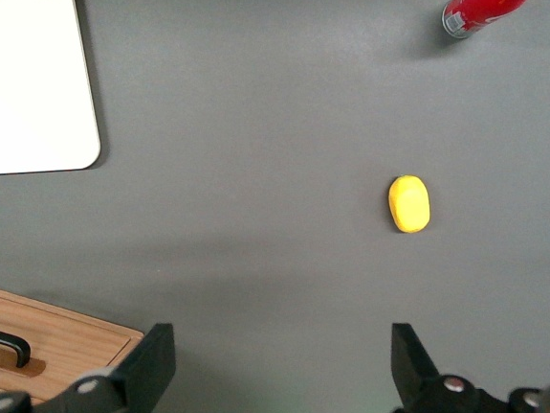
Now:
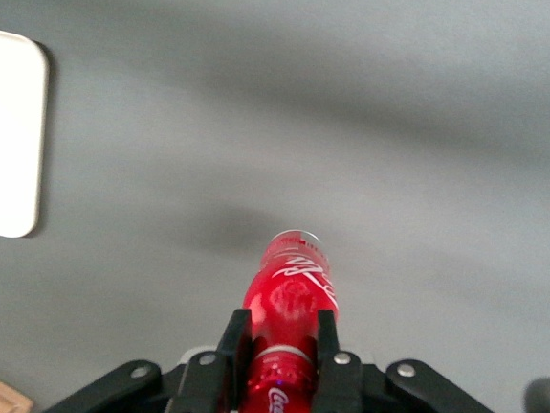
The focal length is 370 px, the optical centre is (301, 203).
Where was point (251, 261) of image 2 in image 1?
[305, 119]
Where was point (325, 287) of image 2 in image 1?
moved
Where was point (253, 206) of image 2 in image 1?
[293, 63]
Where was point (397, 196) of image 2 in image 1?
[427, 10]
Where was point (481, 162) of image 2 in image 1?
out of view
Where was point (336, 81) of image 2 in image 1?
out of view
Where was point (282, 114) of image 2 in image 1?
out of view
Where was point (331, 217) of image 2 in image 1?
[370, 51]
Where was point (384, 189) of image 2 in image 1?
[412, 6]
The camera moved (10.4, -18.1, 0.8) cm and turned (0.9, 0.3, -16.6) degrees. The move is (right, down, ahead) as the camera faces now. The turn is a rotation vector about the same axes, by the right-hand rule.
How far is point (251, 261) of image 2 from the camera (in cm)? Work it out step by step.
Match in image 1: (305, 119)
Lens distortion: small
Without the rotation = (305, 119) rotated by (-0.9, -0.3, 16.6) degrees = (326, 129)
Parallax in y = 129 - 261 = -132 px
Pixels from centre = 129 - 203 = -74 px
Depth = (focal length * move down - pixels from centre * move ahead) / parallax = (370 * (-18.1) - (-74) * 0.8) / (-132) = (-6697 - (-59.2)) / (-132) = -6637.8 / (-132) = 50.3 cm
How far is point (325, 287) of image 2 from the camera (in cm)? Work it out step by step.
Match in image 1: it moved, so can't triangulate
Depth ~ 17.5 cm
